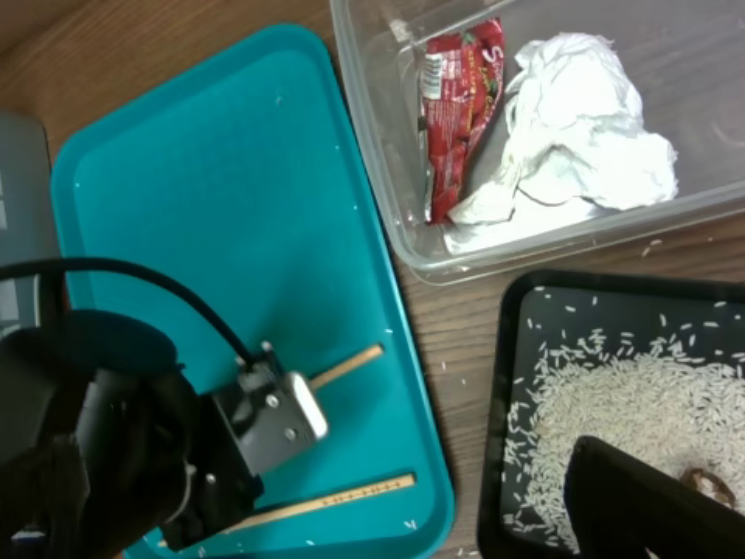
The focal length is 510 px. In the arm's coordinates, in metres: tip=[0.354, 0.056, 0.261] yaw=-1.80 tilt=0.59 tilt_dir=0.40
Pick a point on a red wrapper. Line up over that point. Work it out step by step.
Red wrapper: at (463, 56)
Spot straight below the gripper: (470, 343)
Error right in the picture ~ -0.001 m
Error up in the picture ~ 0.190 m
Picture right, in the arm's axes = (cos(yaw), sin(yaw)) = (cos(-1.80), sin(-1.80)) = (-0.227, -0.974)
Picture up, in the arm's axes = (-sin(yaw), cos(yaw)) = (0.974, -0.227)
Move = error right * picture right + error up * picture up = -0.001 * (-0.227, -0.974) + 0.190 * (0.974, -0.227) = (0.185, -0.042) m
Target = tip + move = (0.354, 0.056) + (0.185, -0.042) = (0.539, 0.014) m
Length of the move = sqrt(0.185**2 + (-0.042)**2) = 0.190 m
Lined up to begin with (within 0.02 m)? 0.190 >= 0.02, so no
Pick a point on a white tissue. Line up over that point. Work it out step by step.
White tissue: at (581, 149)
Spot straight below the gripper: (470, 343)
Error right in the picture ~ 0.067 m
Error up in the picture ~ 0.118 m
Picture right, in the arm's axes = (cos(yaw), sin(yaw)) = (cos(-1.80), sin(-1.80)) = (-0.227, -0.974)
Picture up, in the arm's axes = (-sin(yaw), cos(yaw)) = (0.974, -0.227)
Move = error right * picture right + error up * picture up = 0.067 * (-0.227, -0.974) + 0.118 * (0.974, -0.227) = (0.100, -0.092) m
Target = tip + move = (0.354, 0.056) + (0.100, -0.092) = (0.454, -0.036) m
Length of the move = sqrt(0.100**2 + (-0.092)**2) = 0.136 m
Lined up to begin with (within 0.02 m)? 0.136 >= 0.02, so no
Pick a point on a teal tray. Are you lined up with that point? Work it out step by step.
Teal tray: at (211, 187)
Spot straight below the gripper: (470, 343)
Error right in the picture ~ -0.213 m
Error up in the picture ~ 0.125 m
Picture right, in the arm's axes = (cos(yaw), sin(yaw)) = (cos(-1.80), sin(-1.80)) = (-0.227, -0.974)
Picture up, in the arm's axes = (-sin(yaw), cos(yaw)) = (0.974, -0.227)
Move = error right * picture right + error up * picture up = -0.213 * (-0.227, -0.974) + 0.125 * (0.974, -0.227) = (0.170, 0.179) m
Target = tip + move = (0.354, 0.056) + (0.170, 0.179) = (0.524, 0.235) m
Length of the move = sqrt(0.170**2 + 0.179**2) = 0.247 m
Lined up (within 0.02 m)? 0.247 >= 0.02, so no
